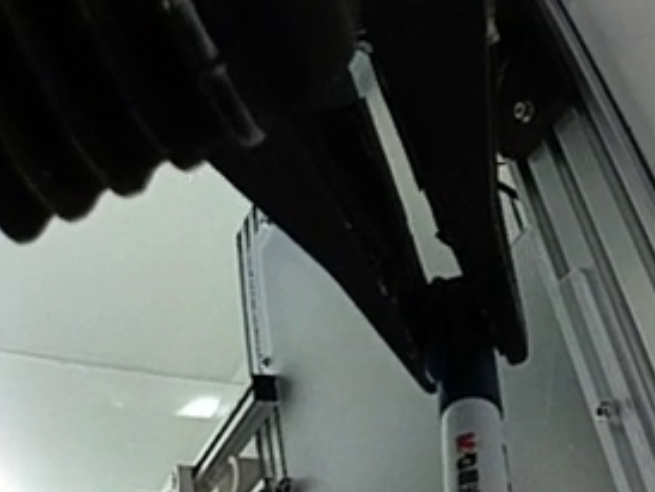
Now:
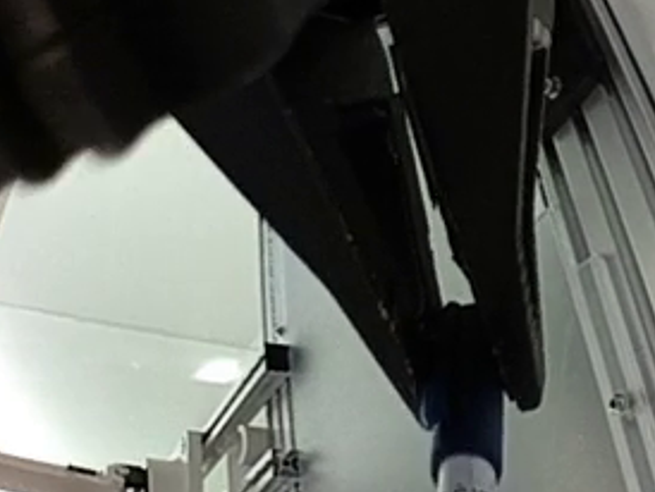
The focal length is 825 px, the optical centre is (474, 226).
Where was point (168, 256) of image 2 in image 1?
[148, 295]
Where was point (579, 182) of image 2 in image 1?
[555, 201]
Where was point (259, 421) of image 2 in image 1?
[249, 452]
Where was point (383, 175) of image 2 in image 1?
moved
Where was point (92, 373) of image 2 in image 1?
[76, 415]
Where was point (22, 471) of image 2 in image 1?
out of view
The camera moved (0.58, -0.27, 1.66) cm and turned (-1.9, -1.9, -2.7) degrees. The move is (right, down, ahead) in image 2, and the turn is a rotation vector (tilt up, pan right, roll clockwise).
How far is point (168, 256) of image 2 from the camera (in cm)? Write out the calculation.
In image 1: (148, 295)
Lens distortion: too large to triangulate
Estimated depth ≈ 156.1 cm
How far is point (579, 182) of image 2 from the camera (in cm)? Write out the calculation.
In image 1: (555, 201)
Lens distortion: small
With the camera's turn undone = (555, 201) rotated by (1.9, 1.9, 2.7) degrees = (585, 178)
Disparity in x = 585 - 579 = 6 px, too small to triangulate
Estimated depth ≈ 47.6 cm
